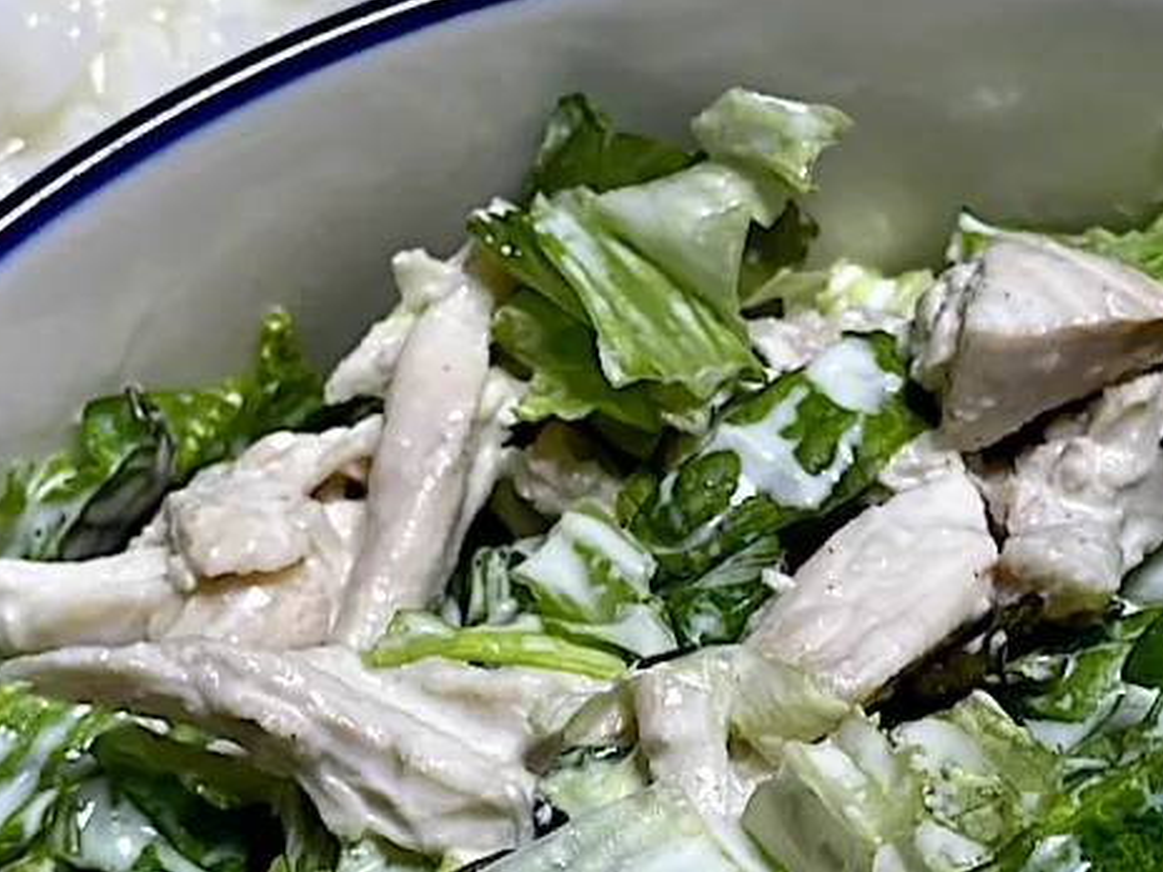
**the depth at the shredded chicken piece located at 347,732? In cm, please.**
roughly 37.9 centimeters

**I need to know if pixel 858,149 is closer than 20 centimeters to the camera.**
nope

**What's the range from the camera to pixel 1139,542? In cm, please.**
roughly 40.9 centimeters

